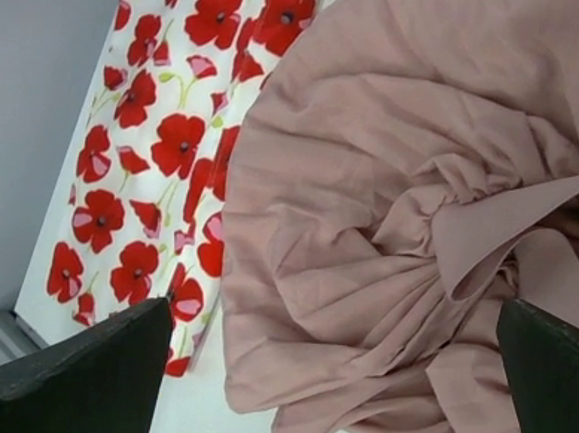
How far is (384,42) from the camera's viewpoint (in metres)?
0.281

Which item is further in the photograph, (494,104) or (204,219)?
(204,219)

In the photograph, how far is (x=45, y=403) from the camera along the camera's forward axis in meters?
0.095

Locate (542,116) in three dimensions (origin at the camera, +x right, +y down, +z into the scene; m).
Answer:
(0.092, -0.036, 0.205)

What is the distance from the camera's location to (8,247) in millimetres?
729

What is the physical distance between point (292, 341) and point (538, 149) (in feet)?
0.420

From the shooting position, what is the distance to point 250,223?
0.923 feet

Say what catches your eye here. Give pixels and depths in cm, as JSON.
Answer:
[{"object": "skirt", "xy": [173, 122], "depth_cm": 54.1}, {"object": "pink folds", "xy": [523, 167], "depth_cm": 19.7}]

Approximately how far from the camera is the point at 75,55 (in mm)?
703

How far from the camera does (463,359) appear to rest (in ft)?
0.693

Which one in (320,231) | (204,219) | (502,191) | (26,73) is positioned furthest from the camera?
(26,73)

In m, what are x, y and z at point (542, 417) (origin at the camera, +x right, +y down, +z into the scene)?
(0.055, 0.044, 0.121)

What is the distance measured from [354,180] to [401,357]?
81 mm

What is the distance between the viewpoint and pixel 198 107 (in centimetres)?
51.8

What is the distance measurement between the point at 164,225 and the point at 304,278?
303 millimetres

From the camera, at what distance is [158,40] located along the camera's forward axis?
1.892 feet

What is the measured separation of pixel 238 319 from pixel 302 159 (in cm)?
8.0

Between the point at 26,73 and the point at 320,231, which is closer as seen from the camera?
the point at 320,231
